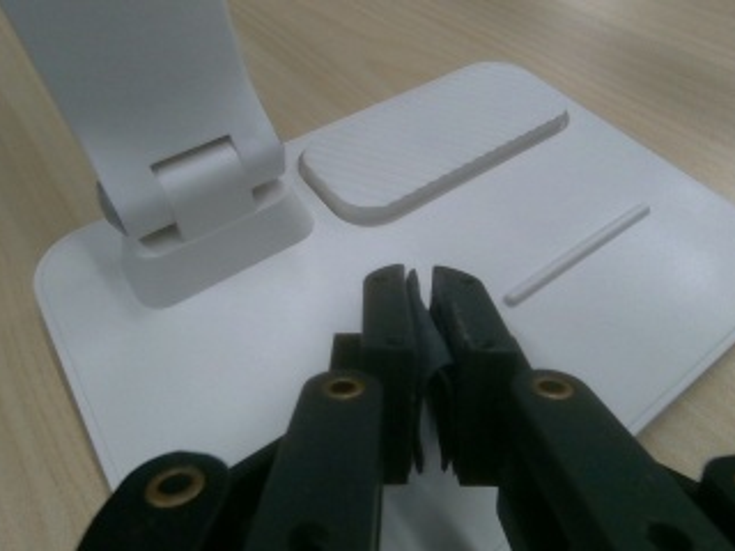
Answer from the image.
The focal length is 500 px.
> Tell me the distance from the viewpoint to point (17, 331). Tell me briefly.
Its depth is about 13.4 centimeters.
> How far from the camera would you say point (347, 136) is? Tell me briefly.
15.0 centimeters.
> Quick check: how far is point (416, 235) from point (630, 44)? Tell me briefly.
It comes to 17.7 centimeters.
